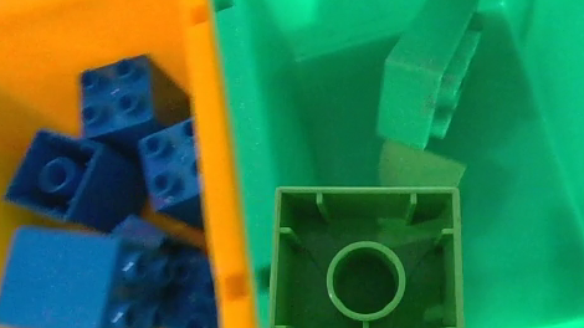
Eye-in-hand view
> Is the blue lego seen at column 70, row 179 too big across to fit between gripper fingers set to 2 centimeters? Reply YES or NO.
YES
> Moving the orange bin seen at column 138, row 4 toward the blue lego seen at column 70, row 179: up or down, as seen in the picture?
down
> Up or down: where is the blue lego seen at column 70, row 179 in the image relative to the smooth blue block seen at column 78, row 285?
up
